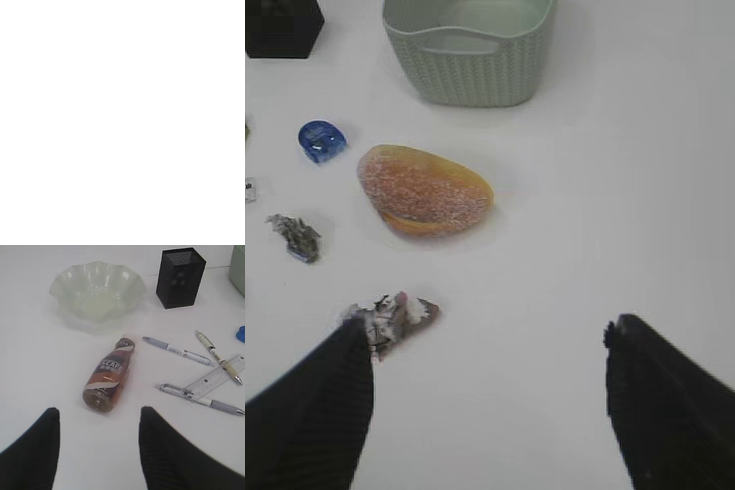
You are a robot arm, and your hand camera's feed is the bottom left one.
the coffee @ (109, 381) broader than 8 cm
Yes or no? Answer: No
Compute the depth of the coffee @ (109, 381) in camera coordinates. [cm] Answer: Estimated at 39.6 cm.
